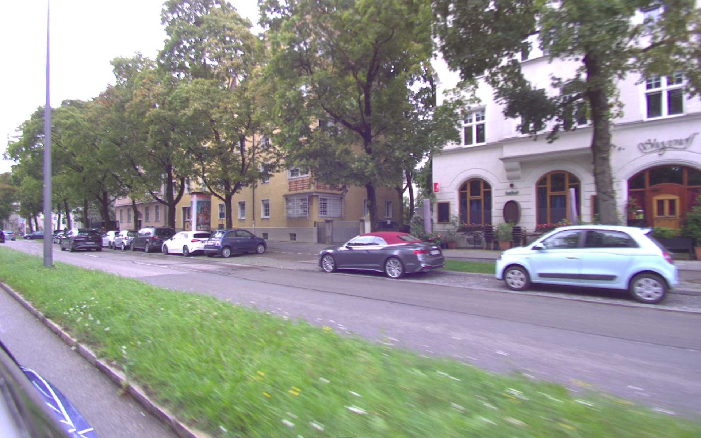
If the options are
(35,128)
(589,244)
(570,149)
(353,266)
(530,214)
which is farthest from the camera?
(35,128)

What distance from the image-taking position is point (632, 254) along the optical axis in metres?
7.48

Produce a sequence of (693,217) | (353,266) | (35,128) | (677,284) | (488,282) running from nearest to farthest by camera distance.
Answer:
(677,284) → (488,282) → (353,266) → (693,217) → (35,128)

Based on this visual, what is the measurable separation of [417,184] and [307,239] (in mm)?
9289

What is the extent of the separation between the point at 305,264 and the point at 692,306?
40.6 feet

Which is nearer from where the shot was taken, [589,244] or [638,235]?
[638,235]

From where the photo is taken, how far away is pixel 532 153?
17.2 m

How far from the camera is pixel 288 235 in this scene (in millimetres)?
29610

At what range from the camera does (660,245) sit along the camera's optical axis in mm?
7196

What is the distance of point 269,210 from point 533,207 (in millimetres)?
20762

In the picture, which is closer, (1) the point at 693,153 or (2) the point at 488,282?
(2) the point at 488,282

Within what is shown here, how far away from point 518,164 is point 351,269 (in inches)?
425

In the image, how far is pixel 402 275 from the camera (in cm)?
1083

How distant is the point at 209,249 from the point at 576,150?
1815 centimetres

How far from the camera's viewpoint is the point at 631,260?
741 centimetres

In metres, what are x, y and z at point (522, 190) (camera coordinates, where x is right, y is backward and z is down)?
(8.70, -17.87, -1.30)

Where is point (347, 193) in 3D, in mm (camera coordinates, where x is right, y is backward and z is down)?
(170, -28530, -1834)

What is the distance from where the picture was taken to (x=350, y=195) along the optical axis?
31.1 metres

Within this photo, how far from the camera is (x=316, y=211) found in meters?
28.0

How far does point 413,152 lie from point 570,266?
6999 millimetres

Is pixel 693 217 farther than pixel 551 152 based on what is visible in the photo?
No

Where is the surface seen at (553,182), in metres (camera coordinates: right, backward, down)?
(9.81, -17.14, -1.60)

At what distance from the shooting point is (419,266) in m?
10.6
